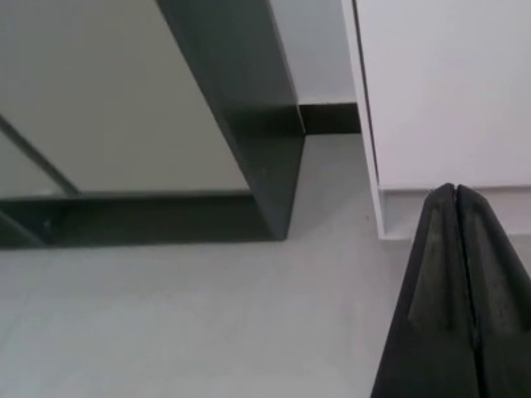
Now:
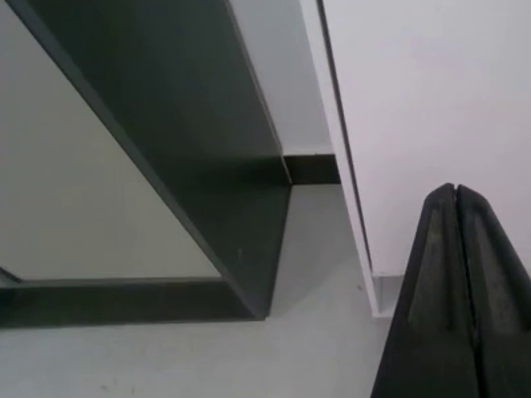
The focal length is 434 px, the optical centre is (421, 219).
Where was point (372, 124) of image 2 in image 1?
[380, 30]
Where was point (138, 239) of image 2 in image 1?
[184, 149]
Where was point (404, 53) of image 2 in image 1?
out of view
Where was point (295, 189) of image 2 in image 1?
[308, 138]
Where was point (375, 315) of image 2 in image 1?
[381, 236]
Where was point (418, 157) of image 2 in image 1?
[418, 63]
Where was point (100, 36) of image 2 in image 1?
out of view
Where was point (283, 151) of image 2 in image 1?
[298, 101]
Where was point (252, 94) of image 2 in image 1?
[274, 43]
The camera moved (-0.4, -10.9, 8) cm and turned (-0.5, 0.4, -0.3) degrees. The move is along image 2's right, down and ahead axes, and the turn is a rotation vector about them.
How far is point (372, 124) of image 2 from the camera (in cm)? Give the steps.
In image 1: (380, 30)
Lens distortion: small
With the camera's turn undone = (380, 30) rotated by (0.5, -0.4, 0.3) degrees = (378, 25)
Shift in y = 25 − 124 = -99 px
Pixels from centre = 25 − 219 = -194 px
Depth = (focal length × move down − pixels from centre × move ahead) ÷ shift = (434 × (-10.9) − (-194) × 8) ÷ (-99) = (-4730.6 − (-1552)) ÷ (-99) = -3178.6 ÷ (-99) = 32.1 cm
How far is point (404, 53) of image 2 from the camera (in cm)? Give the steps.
In image 1: out of view, so can't triangulate
Estimated depth ≈ 27.1 cm
